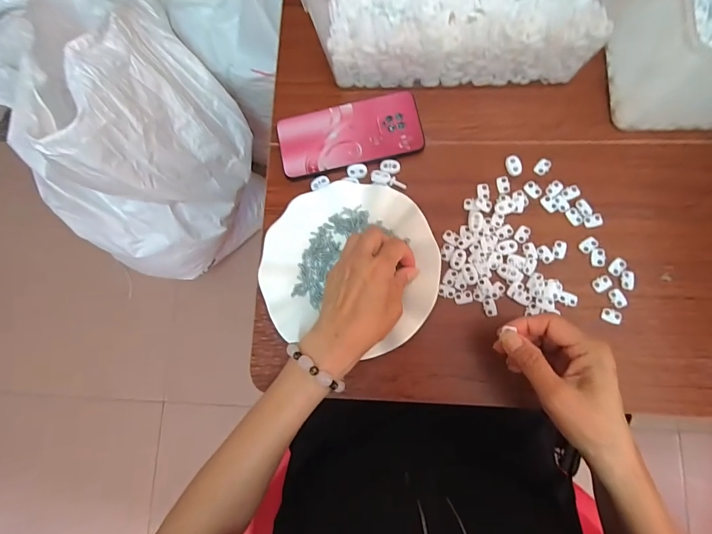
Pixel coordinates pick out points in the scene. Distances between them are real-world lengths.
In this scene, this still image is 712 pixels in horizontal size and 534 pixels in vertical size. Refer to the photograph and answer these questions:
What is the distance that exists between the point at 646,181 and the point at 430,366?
1.011ft

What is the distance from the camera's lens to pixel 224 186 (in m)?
0.706

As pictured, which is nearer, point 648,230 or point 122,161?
point 648,230

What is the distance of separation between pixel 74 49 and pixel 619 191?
67.6cm

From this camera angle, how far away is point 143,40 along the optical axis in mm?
566

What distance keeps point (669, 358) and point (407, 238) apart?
0.288 m

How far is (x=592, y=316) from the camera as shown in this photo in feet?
1.259

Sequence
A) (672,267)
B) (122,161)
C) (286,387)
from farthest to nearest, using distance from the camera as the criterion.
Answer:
(122,161) → (672,267) → (286,387)

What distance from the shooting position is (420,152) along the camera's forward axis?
433 mm

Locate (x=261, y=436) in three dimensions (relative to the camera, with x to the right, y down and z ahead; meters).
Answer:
(-0.082, 0.146, 0.322)

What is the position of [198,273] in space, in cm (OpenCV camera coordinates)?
(-34.1, 1.5, 81.2)

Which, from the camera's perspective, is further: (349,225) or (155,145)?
(155,145)

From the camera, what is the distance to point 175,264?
2.445 ft

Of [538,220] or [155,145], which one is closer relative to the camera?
[538,220]

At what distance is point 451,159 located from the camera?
430 mm

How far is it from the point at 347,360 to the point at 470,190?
0.235 metres

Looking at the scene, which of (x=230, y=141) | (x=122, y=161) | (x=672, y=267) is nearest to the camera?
(x=672, y=267)

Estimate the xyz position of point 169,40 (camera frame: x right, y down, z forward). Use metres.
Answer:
(-0.296, -0.360, 0.601)

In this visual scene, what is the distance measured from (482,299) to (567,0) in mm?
321

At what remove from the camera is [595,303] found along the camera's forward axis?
38.5 cm

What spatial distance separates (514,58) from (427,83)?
0.316ft

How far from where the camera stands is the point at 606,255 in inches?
15.36

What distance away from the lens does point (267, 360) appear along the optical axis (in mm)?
411
